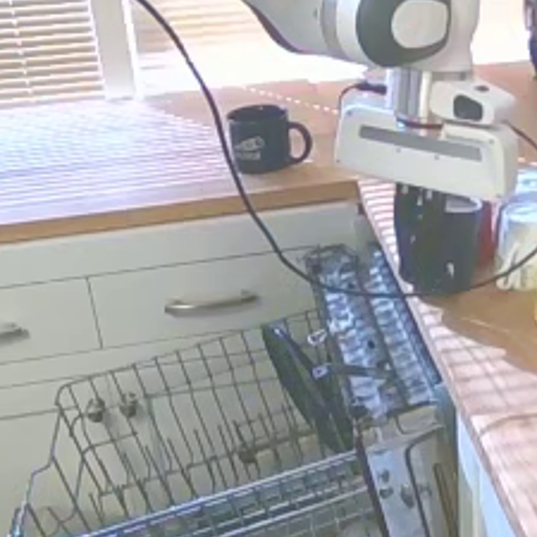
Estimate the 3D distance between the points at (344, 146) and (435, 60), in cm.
15.5
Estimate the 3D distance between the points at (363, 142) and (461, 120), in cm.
12.7
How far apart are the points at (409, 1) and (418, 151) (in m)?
0.180
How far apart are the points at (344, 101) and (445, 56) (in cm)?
14.7
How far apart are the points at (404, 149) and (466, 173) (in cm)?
7.3
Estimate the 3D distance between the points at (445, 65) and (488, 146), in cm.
8.9
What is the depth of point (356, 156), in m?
0.993
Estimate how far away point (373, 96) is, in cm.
98.2
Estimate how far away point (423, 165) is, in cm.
95.4
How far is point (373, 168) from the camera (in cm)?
98.6
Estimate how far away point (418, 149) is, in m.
0.953
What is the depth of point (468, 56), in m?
0.922
